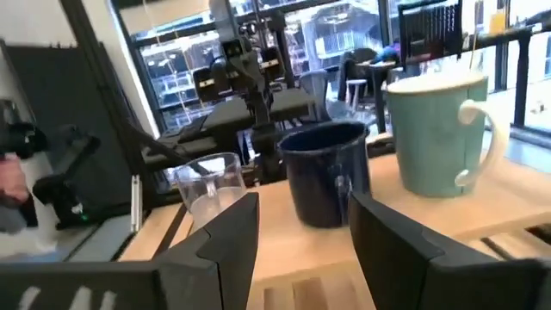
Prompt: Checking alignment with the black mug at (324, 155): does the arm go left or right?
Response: Right

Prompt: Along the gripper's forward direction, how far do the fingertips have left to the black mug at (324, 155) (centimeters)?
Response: 14.4 cm

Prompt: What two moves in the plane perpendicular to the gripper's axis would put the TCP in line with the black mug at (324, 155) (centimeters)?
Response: Right by 3.0 cm and down by 3.4 cm

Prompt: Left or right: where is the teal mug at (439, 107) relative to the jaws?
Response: Right

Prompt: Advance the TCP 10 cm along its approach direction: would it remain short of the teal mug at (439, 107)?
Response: Yes

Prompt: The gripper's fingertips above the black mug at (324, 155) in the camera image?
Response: No

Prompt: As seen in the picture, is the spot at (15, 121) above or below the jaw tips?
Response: Above

